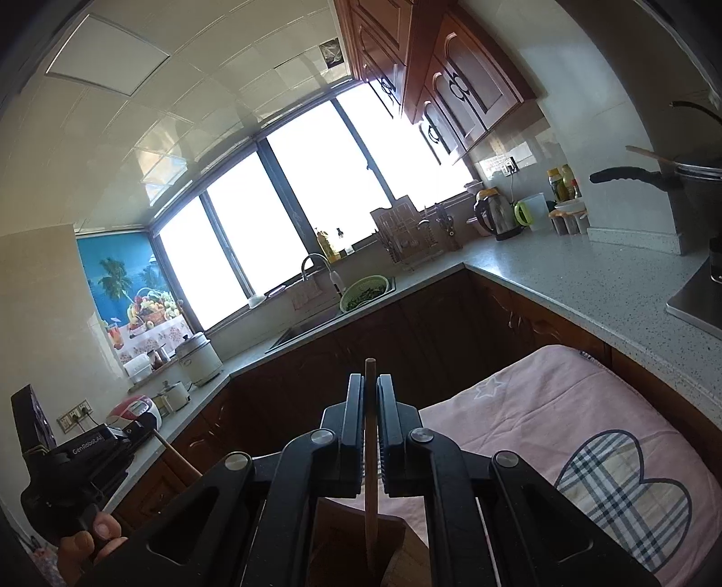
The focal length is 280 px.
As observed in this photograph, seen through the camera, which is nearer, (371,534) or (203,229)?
(371,534)

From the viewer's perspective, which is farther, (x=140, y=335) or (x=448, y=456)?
(x=140, y=335)

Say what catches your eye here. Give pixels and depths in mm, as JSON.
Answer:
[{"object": "grey L-shaped countertop", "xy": [586, 289], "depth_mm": 406}, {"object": "kettle", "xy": [496, 217], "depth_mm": 1108}]

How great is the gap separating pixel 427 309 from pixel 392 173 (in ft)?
3.204

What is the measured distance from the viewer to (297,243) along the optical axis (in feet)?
5.839

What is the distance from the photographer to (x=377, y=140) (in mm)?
1577

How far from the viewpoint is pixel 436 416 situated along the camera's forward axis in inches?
16.77

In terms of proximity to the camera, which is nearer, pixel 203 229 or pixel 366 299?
pixel 366 299

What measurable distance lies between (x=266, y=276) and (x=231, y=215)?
1.761 ft

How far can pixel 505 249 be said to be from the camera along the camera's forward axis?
955 millimetres

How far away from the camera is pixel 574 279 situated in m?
0.469

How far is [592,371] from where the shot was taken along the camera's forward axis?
0.299 meters

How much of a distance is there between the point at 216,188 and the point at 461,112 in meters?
1.741

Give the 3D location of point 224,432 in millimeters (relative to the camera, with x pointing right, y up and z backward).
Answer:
(-692, -597, -1130)

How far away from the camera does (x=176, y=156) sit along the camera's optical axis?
1.267 meters

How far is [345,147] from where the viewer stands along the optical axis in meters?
1.598

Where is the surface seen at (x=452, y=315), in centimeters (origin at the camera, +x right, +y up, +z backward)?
(37.6, -2.8, -117.6)

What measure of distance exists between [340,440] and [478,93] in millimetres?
1032
